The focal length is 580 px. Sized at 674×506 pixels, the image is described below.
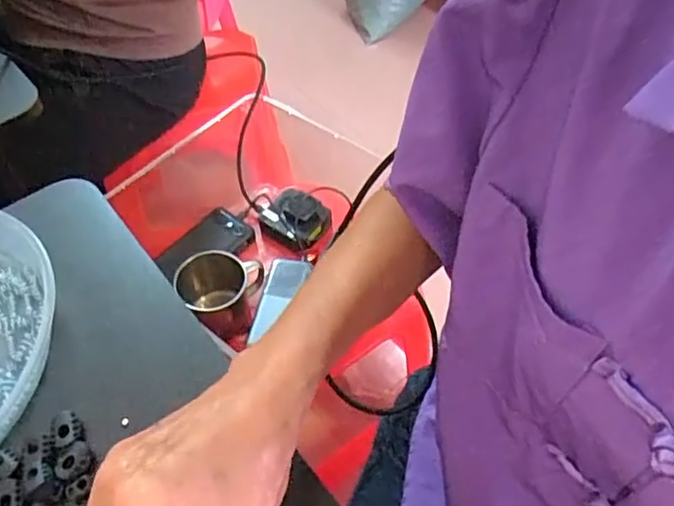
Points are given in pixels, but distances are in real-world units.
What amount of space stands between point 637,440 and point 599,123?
132 millimetres

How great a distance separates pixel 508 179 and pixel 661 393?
112 mm

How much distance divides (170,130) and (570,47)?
825 millimetres

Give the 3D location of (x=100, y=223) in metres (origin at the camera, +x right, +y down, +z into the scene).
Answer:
(-0.213, -0.027, 0.508)

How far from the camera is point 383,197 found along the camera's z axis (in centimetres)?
39.5

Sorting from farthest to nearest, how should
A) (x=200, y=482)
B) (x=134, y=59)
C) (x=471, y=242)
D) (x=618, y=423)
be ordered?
1. (x=134, y=59)
2. (x=471, y=242)
3. (x=618, y=423)
4. (x=200, y=482)

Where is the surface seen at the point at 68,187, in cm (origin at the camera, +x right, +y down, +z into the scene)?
(-22.9, -5.6, 47.7)

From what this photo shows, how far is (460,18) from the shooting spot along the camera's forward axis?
0.260 meters

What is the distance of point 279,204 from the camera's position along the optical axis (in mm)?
792

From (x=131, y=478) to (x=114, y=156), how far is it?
806 millimetres

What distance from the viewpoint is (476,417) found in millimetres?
377

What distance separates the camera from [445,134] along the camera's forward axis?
0.307 m

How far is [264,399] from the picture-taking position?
259mm

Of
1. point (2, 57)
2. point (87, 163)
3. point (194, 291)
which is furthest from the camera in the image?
point (87, 163)

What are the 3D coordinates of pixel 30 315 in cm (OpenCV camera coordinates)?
(-21.3, 4.3, 39.3)

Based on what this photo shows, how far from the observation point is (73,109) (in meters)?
0.816

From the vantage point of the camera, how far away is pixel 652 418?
24.3 centimetres

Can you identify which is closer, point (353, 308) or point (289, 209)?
point (353, 308)

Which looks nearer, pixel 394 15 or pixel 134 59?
pixel 134 59

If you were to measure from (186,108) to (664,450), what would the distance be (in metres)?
0.856

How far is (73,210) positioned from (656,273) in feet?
1.442

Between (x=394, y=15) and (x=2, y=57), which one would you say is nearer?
(x=2, y=57)

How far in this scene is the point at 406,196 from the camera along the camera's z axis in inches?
13.20
